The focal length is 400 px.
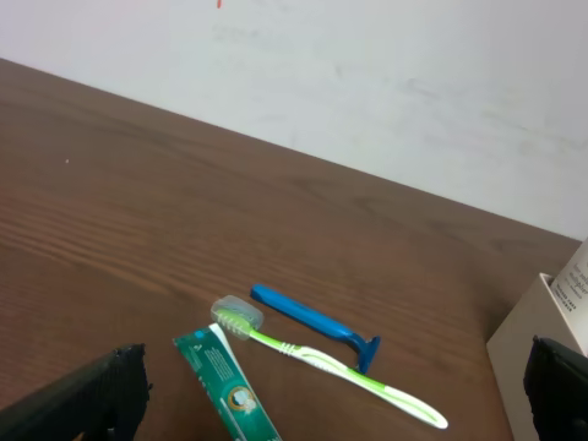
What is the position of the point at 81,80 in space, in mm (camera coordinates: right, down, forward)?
(-315, -209, 619)

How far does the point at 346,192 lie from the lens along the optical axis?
543 millimetres

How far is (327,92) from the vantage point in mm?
565

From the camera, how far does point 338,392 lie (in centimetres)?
28.1

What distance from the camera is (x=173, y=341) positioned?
0.938ft

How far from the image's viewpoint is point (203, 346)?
0.909 ft

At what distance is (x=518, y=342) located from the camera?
1.001ft

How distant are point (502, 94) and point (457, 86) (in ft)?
0.21

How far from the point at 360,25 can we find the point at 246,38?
0.15 m

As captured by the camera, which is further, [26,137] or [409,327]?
[26,137]

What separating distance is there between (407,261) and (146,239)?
0.887 ft

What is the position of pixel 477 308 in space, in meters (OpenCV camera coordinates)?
(0.191, 0.091, 0.399)

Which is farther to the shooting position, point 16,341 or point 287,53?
point 287,53

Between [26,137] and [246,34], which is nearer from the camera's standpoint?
[26,137]

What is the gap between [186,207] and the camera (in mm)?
423

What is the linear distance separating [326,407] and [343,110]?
0.42m

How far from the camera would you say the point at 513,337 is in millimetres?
312

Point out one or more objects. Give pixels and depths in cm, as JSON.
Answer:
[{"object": "plain white wall", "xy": [425, 74], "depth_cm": 52.8}]
